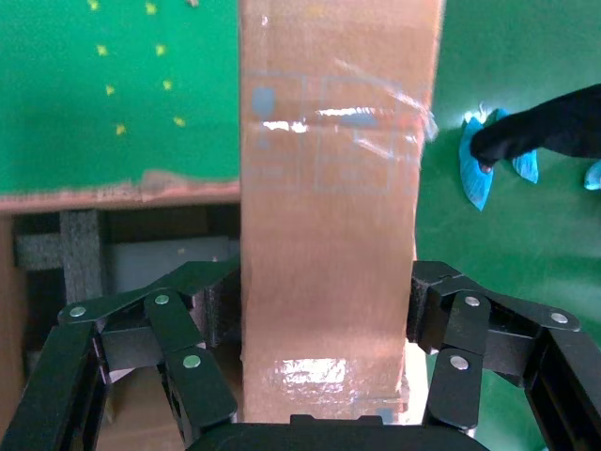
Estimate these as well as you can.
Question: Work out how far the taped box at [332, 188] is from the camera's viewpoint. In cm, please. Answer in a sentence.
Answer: In camera coordinates, the taped box at [332, 188] has a depth of 11.7 cm.

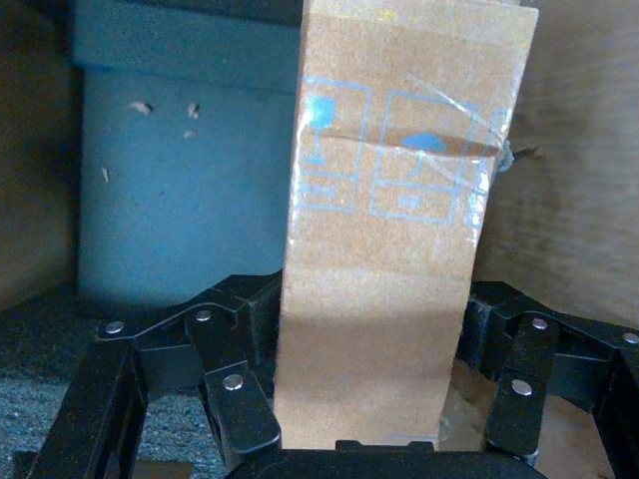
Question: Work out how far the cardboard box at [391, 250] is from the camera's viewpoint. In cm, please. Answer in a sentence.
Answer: In camera coordinates, the cardboard box at [391, 250] has a depth of 11.8 cm.

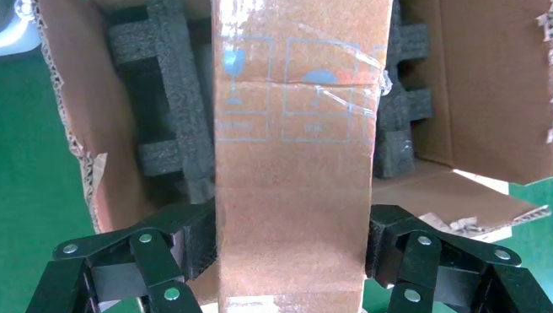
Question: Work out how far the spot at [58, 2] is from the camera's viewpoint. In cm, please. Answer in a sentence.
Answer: In camera coordinates, the spot at [58, 2] has a depth of 28.1 cm.

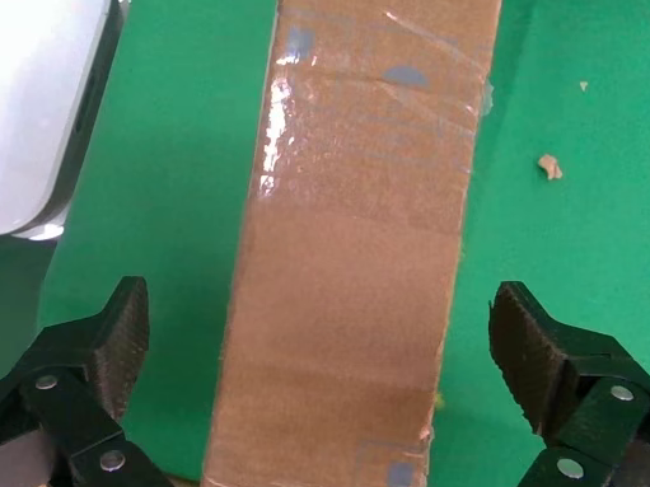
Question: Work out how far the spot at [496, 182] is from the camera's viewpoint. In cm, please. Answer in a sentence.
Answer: In camera coordinates, the spot at [496, 182] has a depth of 38.9 cm.

